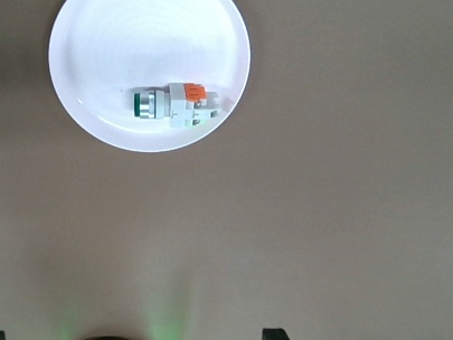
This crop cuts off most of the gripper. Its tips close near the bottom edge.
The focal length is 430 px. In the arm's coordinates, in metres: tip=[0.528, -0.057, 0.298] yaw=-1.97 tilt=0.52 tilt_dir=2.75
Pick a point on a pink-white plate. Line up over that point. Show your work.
Pink-white plate: pixel (138, 34)
Spot straight below the gripper: (145, 53)
Offset right in the picture ≈ -0.006 m
Offset up in the picture ≈ 0.019 m
Picture right, in the arm's axes = (cos(yaw), sin(yaw)) = (cos(-1.97), sin(-1.97)) = (-0.389, -0.921)
Picture up, in the arm's axes = (-sin(yaw), cos(yaw)) = (0.921, -0.389)
Move = offset right × picture right + offset up × picture up = -0.006 × (-0.389, -0.921) + 0.019 × (0.921, -0.389) = (0.020, -0.002) m
New position = tip + move = (0.528, -0.057) + (0.020, -0.002) = (0.548, -0.059) m
Distance to move = √(0.020² + (-0.002)²) = 0.02010 m
Lined up before the move (within 0.02 m)? 0.02010 ≥ 0.02, so no
